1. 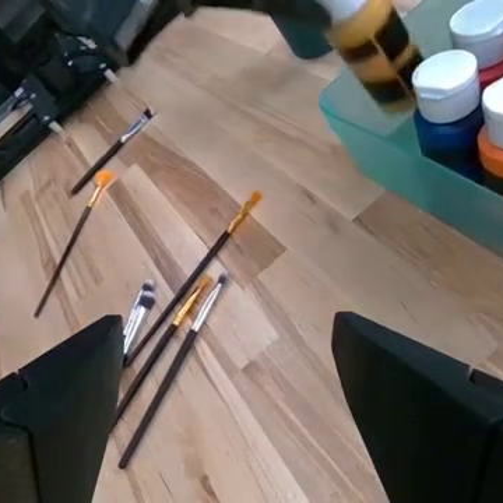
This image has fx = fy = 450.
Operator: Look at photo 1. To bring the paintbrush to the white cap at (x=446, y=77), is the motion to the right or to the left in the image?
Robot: Right
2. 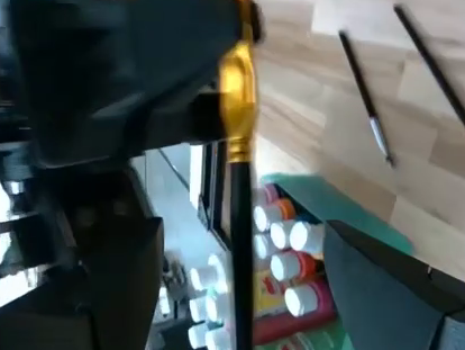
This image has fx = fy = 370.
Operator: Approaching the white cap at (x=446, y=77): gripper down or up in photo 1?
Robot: Up
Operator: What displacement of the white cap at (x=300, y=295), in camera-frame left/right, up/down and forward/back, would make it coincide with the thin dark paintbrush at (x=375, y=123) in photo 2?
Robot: 79 millimeters to the right / 172 millimeters up / 9 millimeters forward
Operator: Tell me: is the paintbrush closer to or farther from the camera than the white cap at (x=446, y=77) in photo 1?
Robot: Farther
